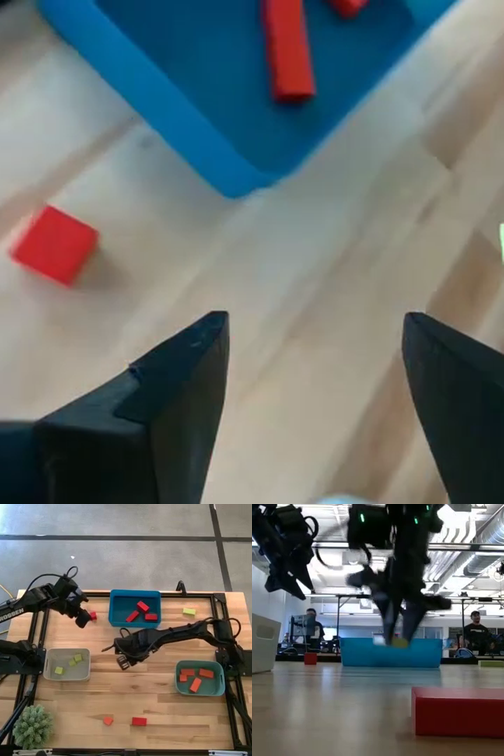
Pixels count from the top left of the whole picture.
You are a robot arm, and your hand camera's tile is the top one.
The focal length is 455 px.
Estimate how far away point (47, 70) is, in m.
0.255
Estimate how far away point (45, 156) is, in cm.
24.7
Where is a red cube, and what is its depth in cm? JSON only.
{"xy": [54, 244], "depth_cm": 21.5}
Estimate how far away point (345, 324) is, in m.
0.295
